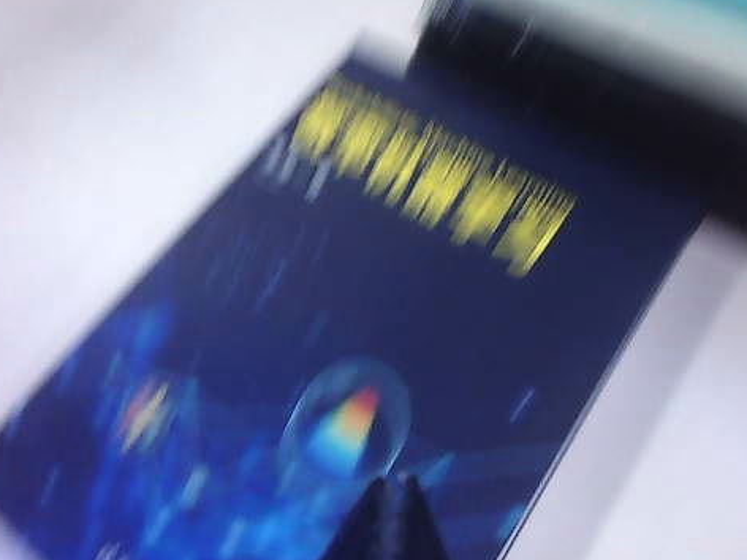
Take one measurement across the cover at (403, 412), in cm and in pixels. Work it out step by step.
Real span ≈ 19.3 cm
Edges: (197, 220), (520, 521)
Span in pixels = √((520 − 197)² + (521 − 220)²) = 442 px
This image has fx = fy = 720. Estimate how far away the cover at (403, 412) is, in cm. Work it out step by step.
Depth = focal length × real span ÷ span in pixels = 720 × 19.3 ÷ 442 = 31.4 cm
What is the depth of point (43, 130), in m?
0.395
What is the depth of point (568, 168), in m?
0.327
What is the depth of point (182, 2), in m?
0.433
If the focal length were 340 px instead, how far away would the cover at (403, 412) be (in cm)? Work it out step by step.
Depth = focal length × real span ÷ span in pixels = 340 × 19.3 ÷ 442 = 14.8 cm
